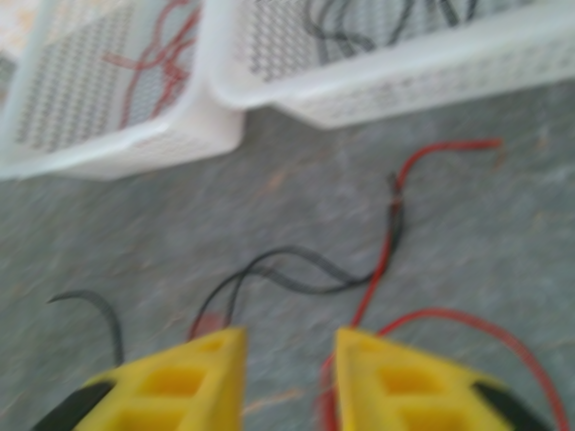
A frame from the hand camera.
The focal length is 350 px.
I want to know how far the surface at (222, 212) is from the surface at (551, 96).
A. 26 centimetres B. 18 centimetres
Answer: A
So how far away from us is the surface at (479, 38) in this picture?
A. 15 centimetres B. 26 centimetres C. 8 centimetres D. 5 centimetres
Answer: A
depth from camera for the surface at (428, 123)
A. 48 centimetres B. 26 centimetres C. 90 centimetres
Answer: B
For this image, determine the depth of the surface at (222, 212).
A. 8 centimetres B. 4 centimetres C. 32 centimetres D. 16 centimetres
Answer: C
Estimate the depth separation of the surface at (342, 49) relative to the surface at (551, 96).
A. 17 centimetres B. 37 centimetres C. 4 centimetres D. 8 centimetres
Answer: D
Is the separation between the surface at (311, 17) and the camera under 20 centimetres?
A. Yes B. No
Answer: B
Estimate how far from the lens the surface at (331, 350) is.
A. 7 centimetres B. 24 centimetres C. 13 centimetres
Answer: B
